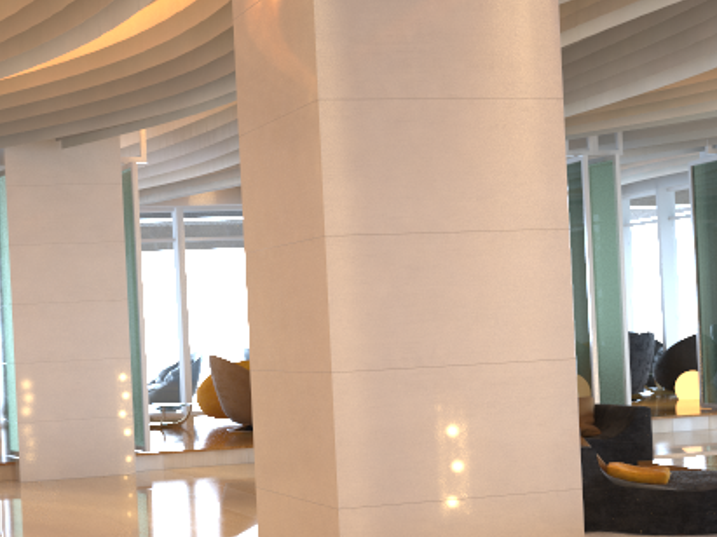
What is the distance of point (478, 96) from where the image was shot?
7.41 m

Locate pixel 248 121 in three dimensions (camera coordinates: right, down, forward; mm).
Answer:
(-577, -769, 8107)

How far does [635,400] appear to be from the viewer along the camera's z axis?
22.9m

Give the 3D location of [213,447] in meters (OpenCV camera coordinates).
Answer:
(-1.61, 1.99, 17.11)

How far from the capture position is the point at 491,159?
7.42m

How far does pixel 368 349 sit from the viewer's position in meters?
7.14

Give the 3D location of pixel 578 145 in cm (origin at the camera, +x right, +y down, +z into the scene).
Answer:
(276, -154, 1995)

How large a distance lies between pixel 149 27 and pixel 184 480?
5122 millimetres

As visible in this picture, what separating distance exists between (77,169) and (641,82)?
231 inches

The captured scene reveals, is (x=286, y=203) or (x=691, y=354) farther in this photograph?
(x=691, y=354)

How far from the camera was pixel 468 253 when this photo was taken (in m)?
7.35

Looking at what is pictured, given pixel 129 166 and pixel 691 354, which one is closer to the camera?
pixel 129 166

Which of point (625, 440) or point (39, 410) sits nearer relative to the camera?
point (625, 440)

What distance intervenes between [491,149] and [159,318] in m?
17.5

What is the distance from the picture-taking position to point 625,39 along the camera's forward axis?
14016mm

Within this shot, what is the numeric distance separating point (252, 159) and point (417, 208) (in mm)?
1189

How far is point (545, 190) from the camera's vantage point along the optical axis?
24.6 ft

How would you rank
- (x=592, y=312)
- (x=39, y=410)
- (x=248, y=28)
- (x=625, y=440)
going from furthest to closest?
(x=592, y=312) → (x=39, y=410) → (x=625, y=440) → (x=248, y=28)

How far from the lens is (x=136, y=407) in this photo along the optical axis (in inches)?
671

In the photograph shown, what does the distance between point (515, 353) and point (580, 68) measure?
26.1 feet

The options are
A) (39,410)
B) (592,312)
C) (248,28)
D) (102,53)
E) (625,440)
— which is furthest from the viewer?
(592,312)

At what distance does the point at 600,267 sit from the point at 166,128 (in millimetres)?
5634

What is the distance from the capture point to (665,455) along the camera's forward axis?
623 inches
